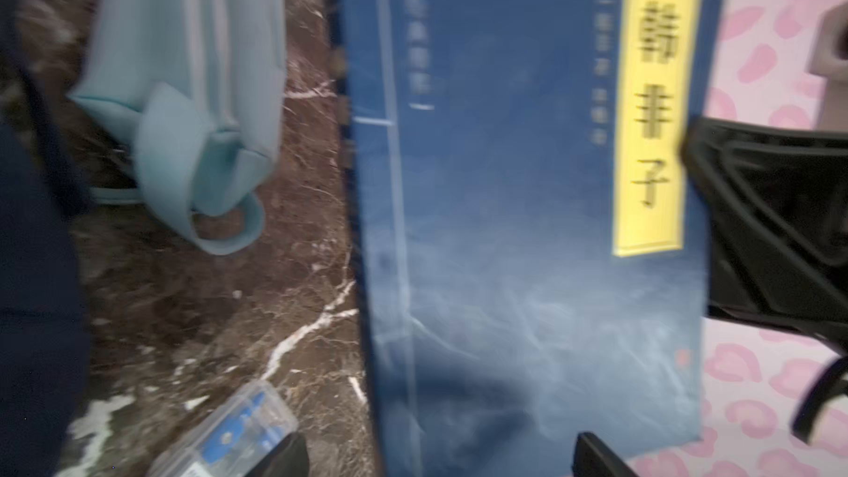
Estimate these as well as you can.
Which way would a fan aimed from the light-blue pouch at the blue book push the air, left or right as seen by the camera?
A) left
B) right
B

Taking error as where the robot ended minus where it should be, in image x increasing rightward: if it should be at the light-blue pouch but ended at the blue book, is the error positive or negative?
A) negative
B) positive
B

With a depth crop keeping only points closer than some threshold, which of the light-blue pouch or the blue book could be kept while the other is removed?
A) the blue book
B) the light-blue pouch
A

